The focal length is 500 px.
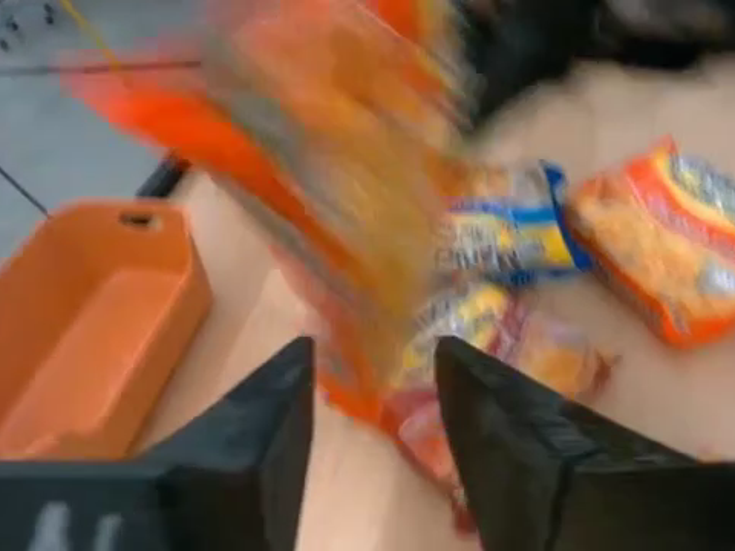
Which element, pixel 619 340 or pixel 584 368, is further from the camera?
pixel 619 340

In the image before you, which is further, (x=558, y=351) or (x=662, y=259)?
(x=662, y=259)

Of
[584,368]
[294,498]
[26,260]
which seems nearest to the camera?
[294,498]

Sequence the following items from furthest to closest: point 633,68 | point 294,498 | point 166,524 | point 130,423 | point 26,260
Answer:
point 633,68
point 26,260
point 130,423
point 294,498
point 166,524

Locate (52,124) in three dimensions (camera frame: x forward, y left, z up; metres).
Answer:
(2.651, 1.766, 0.847)

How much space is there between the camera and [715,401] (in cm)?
28.2

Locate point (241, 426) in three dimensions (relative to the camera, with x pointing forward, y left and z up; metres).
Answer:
(0.065, 0.017, -0.020)

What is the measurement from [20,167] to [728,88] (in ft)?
9.409

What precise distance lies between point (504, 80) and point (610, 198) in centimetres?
21.1

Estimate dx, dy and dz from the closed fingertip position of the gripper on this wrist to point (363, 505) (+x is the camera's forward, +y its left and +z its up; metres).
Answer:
(0.165, 0.005, -0.109)

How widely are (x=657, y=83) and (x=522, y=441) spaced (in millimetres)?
513

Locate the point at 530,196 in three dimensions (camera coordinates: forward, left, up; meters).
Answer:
(0.364, -0.116, 0.056)

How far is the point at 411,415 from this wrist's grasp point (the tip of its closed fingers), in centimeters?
16.8

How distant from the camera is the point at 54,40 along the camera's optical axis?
3.524 meters

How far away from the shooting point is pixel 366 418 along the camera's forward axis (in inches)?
11.47

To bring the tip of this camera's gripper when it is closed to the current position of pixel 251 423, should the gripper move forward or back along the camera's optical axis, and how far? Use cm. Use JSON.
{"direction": "back", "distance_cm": 4.4}

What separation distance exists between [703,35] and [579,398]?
1.317 feet

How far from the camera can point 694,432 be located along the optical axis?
273mm

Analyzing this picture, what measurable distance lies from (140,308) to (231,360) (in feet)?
0.353

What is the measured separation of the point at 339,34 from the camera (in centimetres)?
10.8

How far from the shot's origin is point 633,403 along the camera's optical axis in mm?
289

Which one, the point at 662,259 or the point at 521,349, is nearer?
the point at 521,349

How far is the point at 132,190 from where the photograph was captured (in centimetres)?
204.3

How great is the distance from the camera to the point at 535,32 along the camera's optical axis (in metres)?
0.180

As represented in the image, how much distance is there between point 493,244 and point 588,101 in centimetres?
22.9

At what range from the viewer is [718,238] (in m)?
0.312

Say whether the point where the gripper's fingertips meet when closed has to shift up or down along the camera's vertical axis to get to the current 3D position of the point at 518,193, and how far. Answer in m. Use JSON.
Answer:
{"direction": "up", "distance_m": 0.079}
